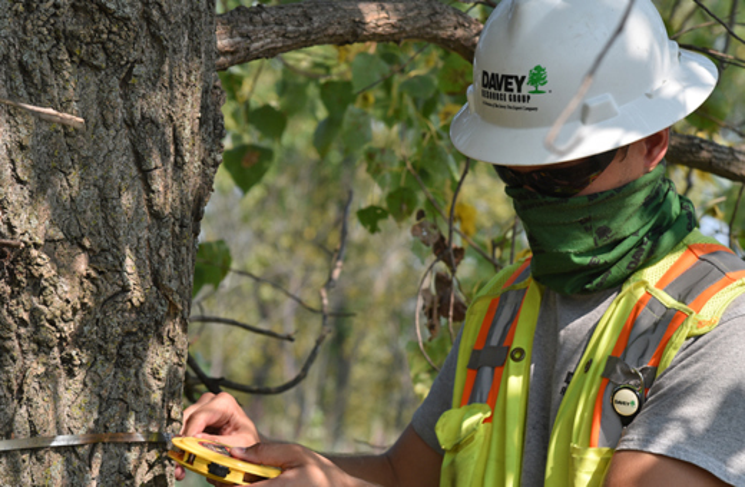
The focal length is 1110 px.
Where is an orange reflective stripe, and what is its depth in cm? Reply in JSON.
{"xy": [638, 308], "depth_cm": 114.4}
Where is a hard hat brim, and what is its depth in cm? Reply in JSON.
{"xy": [602, 132], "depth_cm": 116.8}
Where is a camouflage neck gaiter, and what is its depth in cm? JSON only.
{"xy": [602, 232], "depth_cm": 118.1}
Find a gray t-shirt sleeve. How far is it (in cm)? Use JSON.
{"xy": [437, 400], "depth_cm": 135.7}
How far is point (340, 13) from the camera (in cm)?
129.7
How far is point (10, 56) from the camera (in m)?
1.02
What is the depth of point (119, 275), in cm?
108.6
